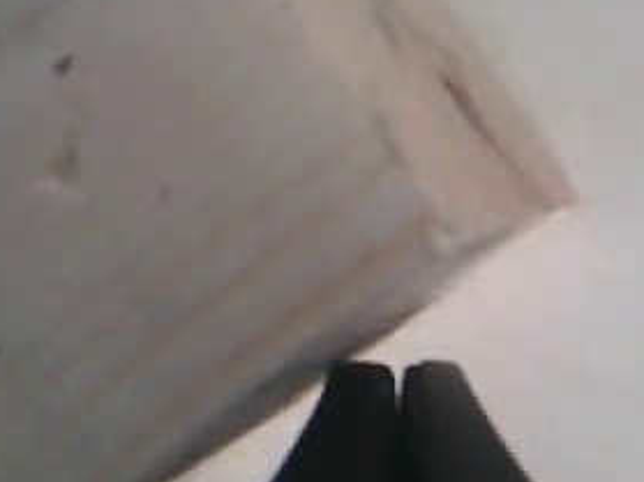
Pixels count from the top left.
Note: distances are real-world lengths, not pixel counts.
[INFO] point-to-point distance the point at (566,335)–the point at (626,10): 45 mm.
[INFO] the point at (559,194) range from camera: 154 mm.
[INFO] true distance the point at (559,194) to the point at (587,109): 12 mm.
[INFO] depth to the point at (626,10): 150 mm.
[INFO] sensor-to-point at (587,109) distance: 153 mm.
